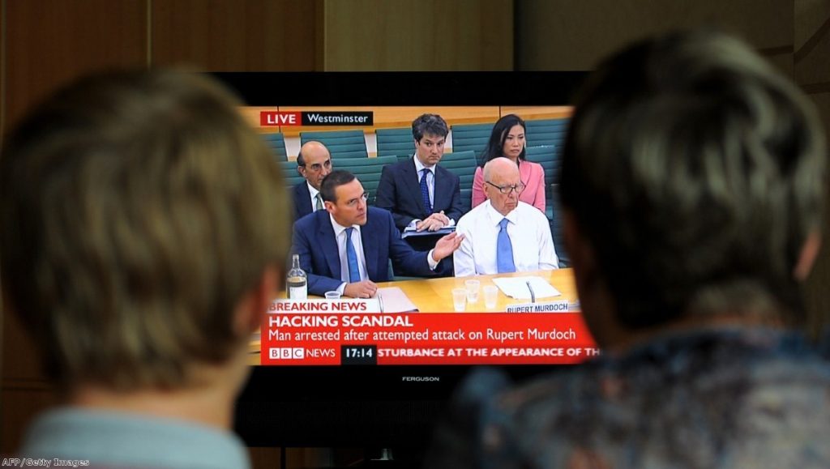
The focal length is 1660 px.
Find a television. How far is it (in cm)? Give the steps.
Location: (386, 377)
Endpoints: (343, 444), (422, 72)
Apparent size = √((422 − 343)² + (444 − 72)²) = 380 px
Actual size ≈ 58.0 cm
Depth = focal length × actual size ÷ apparent size = 1660 × 58.0 ÷ 380 = 253.4 cm
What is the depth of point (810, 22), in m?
2.528
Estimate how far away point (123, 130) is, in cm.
139.2
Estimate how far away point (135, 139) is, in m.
1.390
